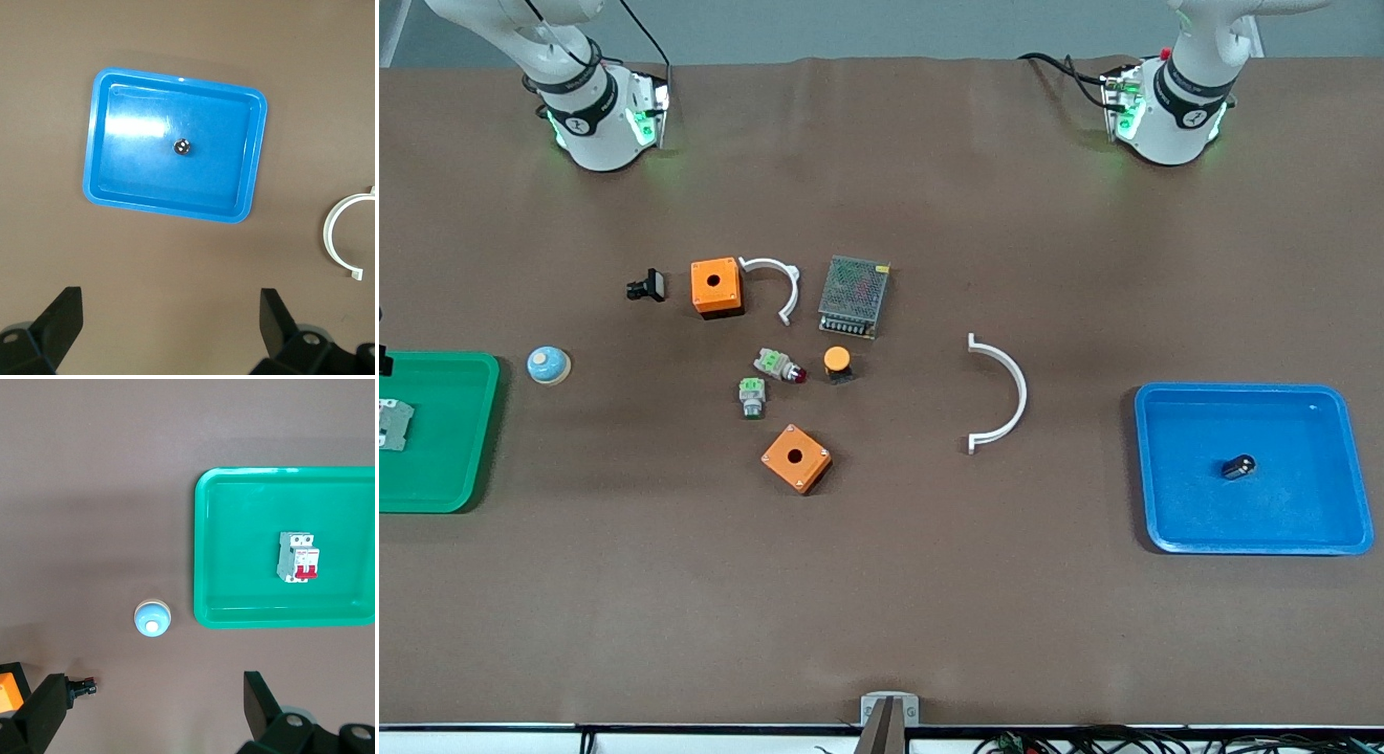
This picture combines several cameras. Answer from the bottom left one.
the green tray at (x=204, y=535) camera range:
47.0 cm.
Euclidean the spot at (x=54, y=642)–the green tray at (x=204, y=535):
33.4 cm.
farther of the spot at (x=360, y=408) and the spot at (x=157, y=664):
The spot at (x=157, y=664).
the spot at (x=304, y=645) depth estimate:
57.4 cm.
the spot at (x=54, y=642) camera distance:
53.8 cm.
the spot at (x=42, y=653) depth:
54.3 cm.
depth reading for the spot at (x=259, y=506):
48.8 cm.
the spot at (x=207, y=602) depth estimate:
52.9 cm.
